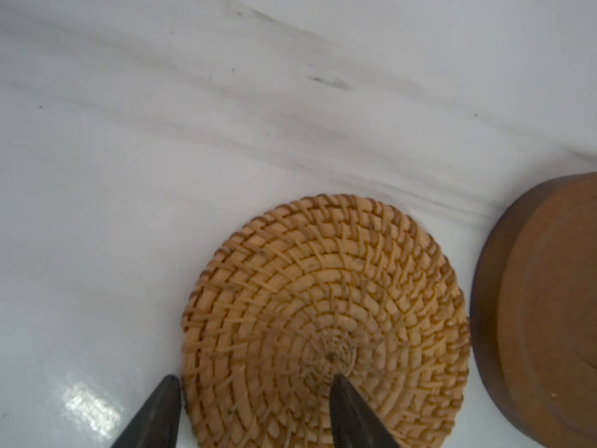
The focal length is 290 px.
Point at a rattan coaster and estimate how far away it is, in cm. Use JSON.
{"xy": [325, 335], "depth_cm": 10.1}
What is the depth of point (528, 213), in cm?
10.9
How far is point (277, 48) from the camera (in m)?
0.10
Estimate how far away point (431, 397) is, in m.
0.11
